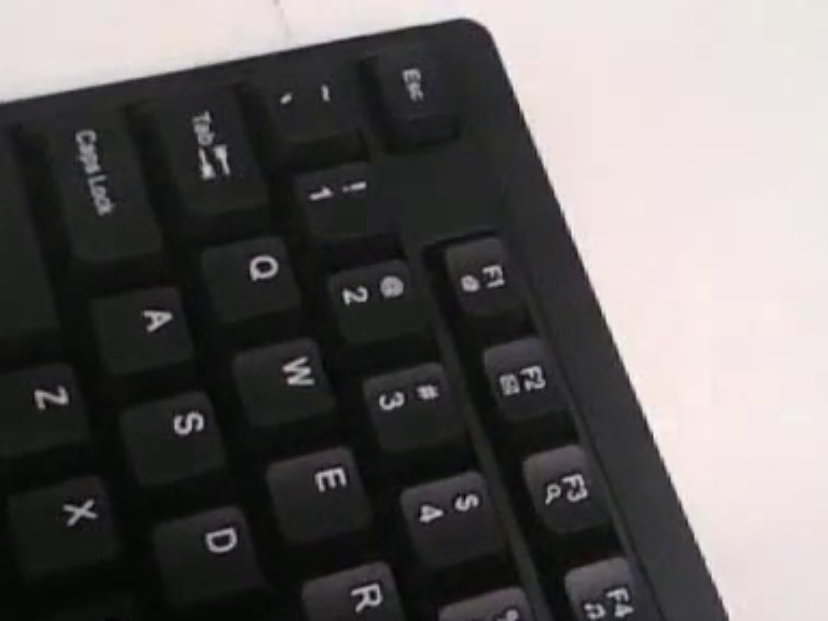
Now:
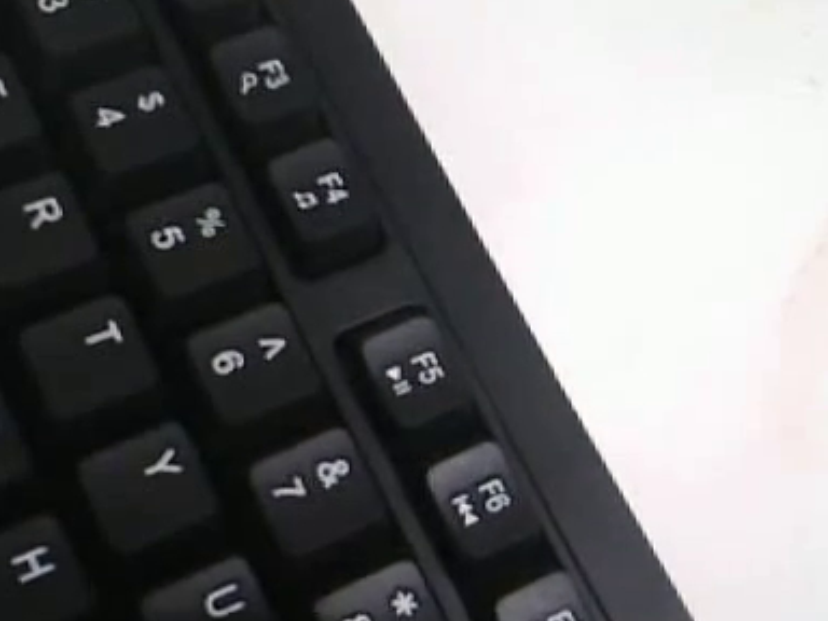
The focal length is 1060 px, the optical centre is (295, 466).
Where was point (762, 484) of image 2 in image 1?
out of view
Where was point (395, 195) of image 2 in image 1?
[672, 608]
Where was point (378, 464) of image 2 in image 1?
out of view
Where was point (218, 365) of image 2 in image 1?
out of view
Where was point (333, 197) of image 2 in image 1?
[619, 610]
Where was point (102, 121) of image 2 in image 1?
[424, 515]
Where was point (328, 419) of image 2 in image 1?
out of view
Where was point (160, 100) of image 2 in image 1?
[476, 500]
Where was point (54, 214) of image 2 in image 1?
[376, 600]
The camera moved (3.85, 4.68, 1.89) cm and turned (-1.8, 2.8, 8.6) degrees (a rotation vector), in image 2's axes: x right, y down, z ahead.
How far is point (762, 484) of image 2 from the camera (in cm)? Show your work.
Same point in image 1: out of view, so can't triangulate
Estimated depth ≈ 17.1 cm
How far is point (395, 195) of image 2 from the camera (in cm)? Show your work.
Same point in image 1: (672, 608)
Lens distortion: small
Without the rotation = (672, 608) rotated by (1.8, -2.8, -8.6) degrees = (628, 519)
Shift in y = 519 - 195 = 324 px
Pixels from centre = 519 - 466 = 53 px
Depth = (focal length · move down - pixels from centre · move ahead) / shift = (1060 · 4.68 - 53 · 1.89) / 324 = (4960.8 - 100.17) / 324 = 4860.63 / 324 = 15.0 cm
